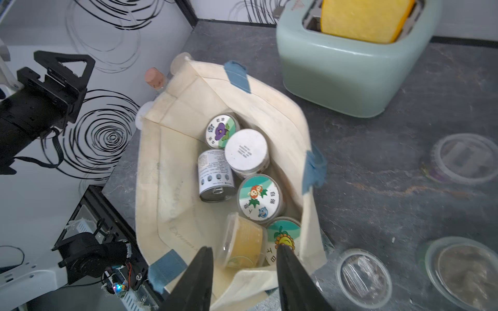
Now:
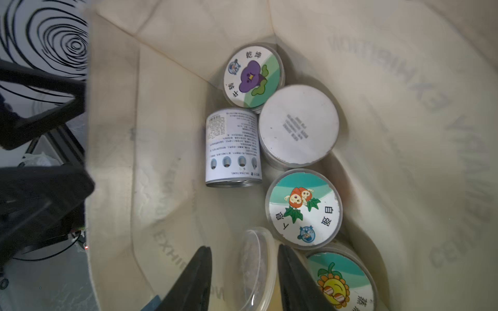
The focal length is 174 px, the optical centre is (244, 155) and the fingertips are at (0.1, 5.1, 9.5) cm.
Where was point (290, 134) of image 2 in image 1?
[242, 155]
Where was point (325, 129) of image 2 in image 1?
[260, 148]
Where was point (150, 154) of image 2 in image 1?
[166, 176]
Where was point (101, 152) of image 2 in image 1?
[143, 175]
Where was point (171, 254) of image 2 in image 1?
[180, 237]
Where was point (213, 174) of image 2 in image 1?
[203, 187]
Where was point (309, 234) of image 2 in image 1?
[264, 212]
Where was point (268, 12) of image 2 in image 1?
[220, 100]
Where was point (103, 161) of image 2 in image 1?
[144, 180]
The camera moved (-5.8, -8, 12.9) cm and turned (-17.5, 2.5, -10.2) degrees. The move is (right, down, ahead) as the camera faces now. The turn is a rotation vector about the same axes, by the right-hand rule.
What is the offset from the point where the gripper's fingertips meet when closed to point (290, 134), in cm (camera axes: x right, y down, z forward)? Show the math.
Same point in image 1: (242, 155)
Lens distortion: small
Without the rotation = (242, 155) rotated by (17.5, -2.5, 10.2) degrees = (239, 99)
Disparity in x = 239 - 290 = -51 px
Pixels from centre = 239 - 244 = -5 px
Depth = (focal length × move right - pixels from centre × move ahead) / disparity = (174 × (-5.8) - (-5) × 12.9) / (-51) = (-1009.2 - (-64.5)) / (-51) = -944.7 / (-51) = 18.5 cm
Right of the camera ≈ 4.9 cm
Down from the camera ≈ -2.0 cm
Offset = (right, down, depth) - fingertips = (4.9, -2.0, 18.5) - (0.1, 5.1, 9.5) = (4.8, -7.1, 9.0) cm
Between the fingers? no
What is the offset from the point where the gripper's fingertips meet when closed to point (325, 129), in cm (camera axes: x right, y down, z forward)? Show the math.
Same point in image 1: (260, 148)
Lens distortion: small
Without the rotation = (260, 148) rotated by (17.5, -2.5, 10.2) degrees = (259, 95)
Disparity in x = 259 - 325 = -66 px
Pixels from centre = 259 - 244 = 15 px
Depth = (focal length × move right - pixels from centre × move ahead) / disparity = (174 × (-5.8) - 15 × 12.9) / (-66) = (-1009.2 - 193.5) / (-66) = -1202.7 / (-66) = 18.2 cm
Right of the camera ≈ 8.5 cm
Down from the camera ≈ -2.5 cm
Offset = (right, down, depth) - fingertips = (8.5, -2.5, 18.2) - (0.1, 5.1, 9.5) = (8.4, -7.6, 8.7) cm
Between the fingers? no
